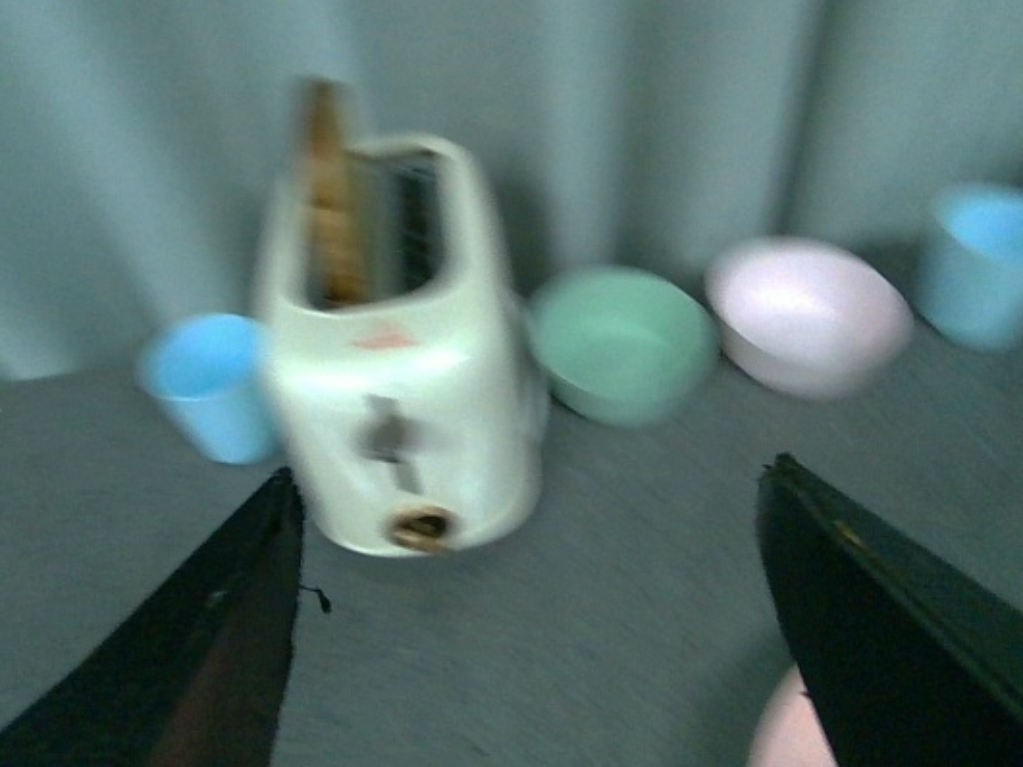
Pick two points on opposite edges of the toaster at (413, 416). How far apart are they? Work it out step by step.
Actual span ≈ 19.5 cm
Endpoints: (356, 211), (451, 548)
Apparent span = sqrt((451 - 356)^2 + (548 - 211)^2) = 350 px
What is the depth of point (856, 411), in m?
0.52
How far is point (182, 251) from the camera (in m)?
0.55
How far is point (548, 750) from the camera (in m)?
0.38
